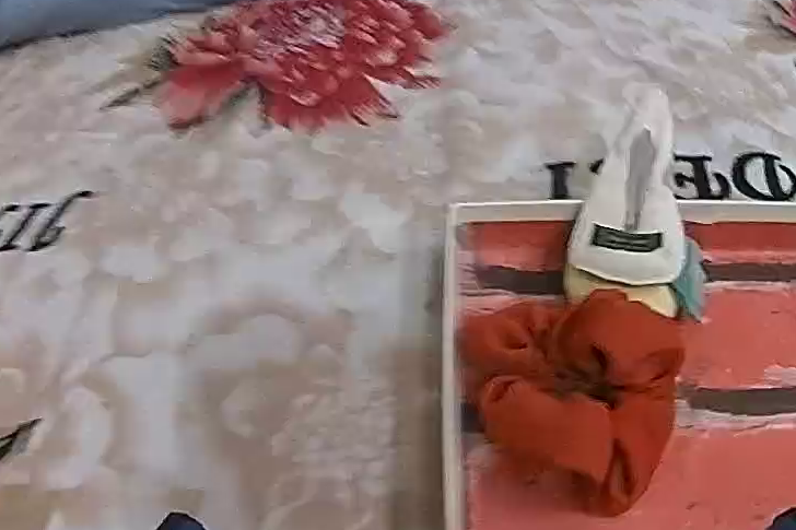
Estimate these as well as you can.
Is the orange scrunchie over 10 centimetres wide?
[A] Yes [B] No
Answer: B
left or right: which way should the orange scrunchie move to be centred horizontally in the shot?
[A] right [B] left
Answer: B
